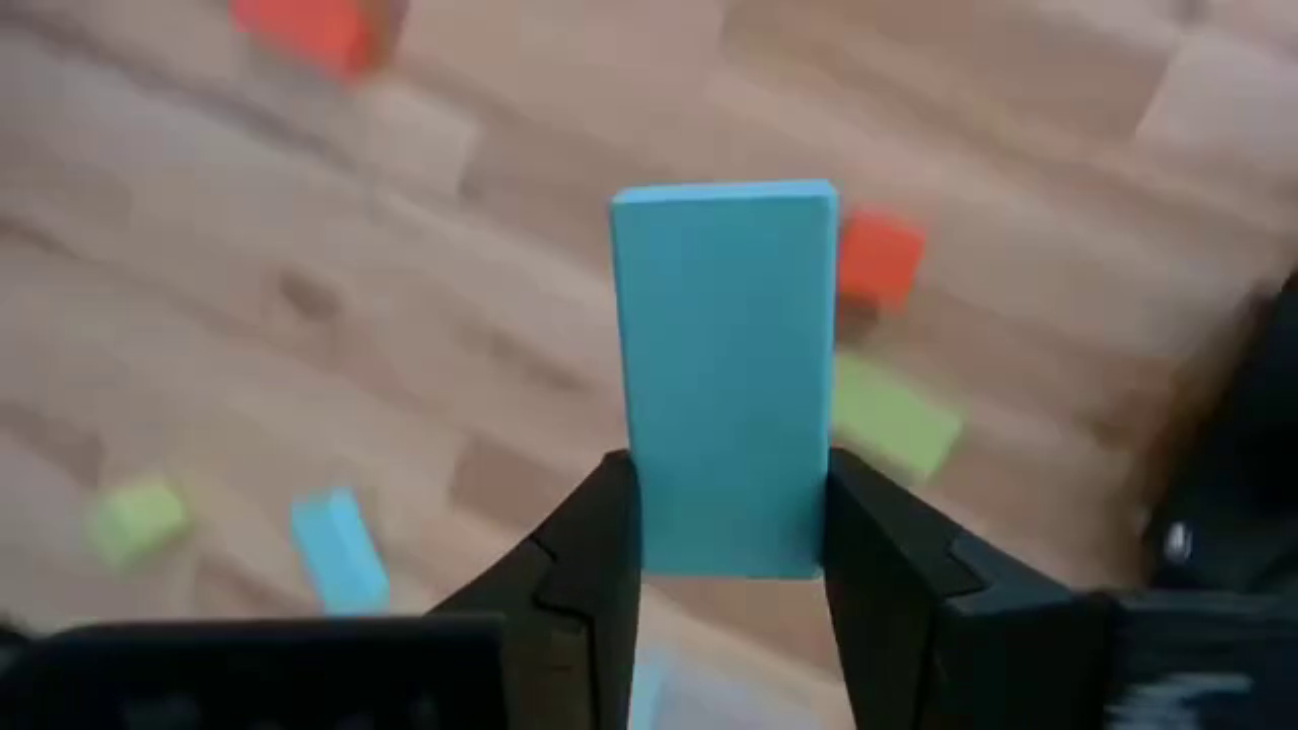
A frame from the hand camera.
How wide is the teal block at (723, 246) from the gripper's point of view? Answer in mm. 28 millimetres
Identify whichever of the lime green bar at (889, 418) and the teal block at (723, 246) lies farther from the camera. The lime green bar
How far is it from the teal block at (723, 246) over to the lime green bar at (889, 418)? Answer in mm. 211 millimetres
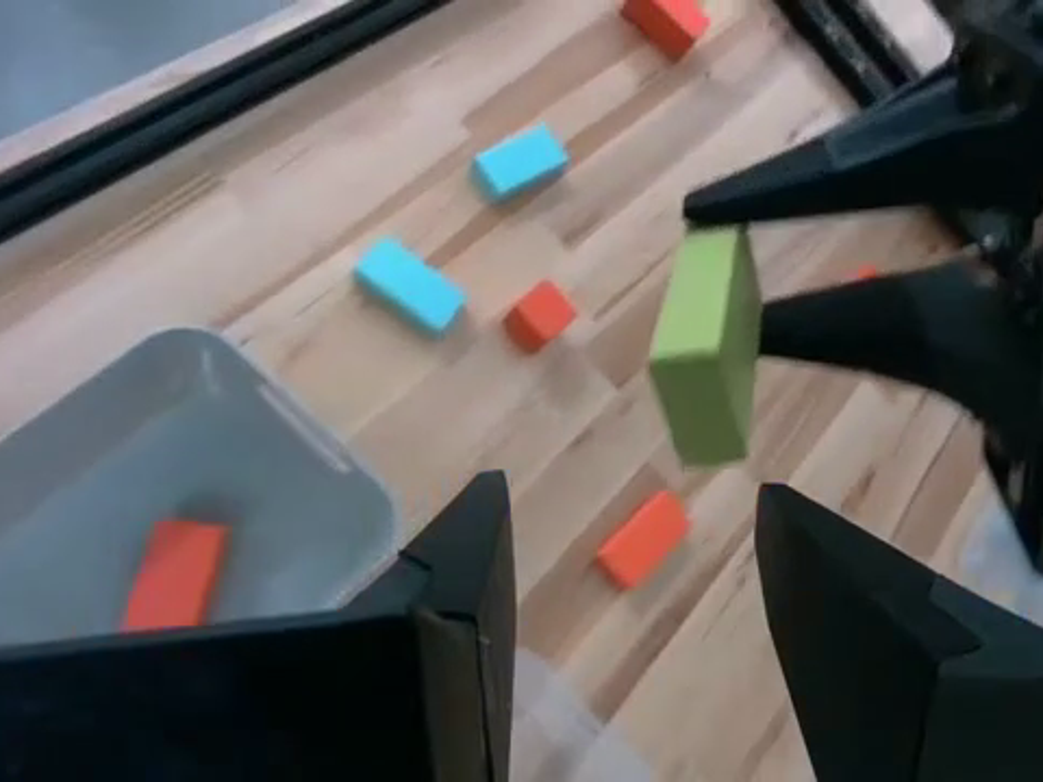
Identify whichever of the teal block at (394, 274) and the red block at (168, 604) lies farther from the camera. The teal block
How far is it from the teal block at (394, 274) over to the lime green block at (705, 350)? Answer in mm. 325 millimetres
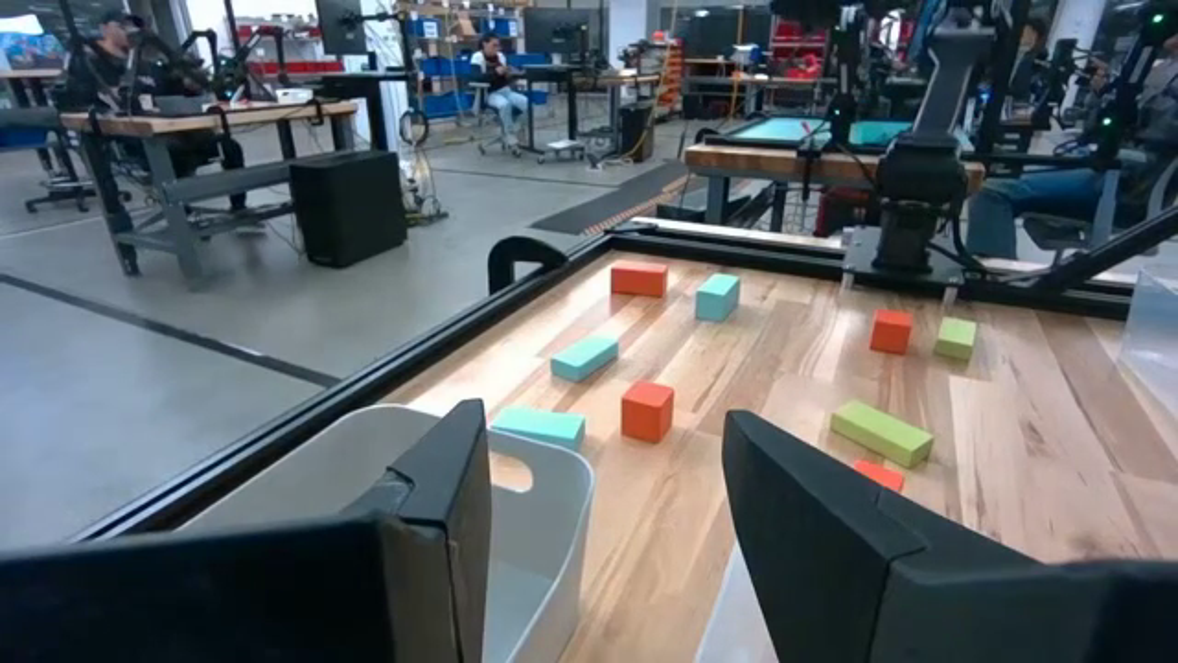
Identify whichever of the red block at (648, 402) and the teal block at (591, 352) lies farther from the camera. The teal block
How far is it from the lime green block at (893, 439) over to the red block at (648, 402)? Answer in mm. 165 millimetres
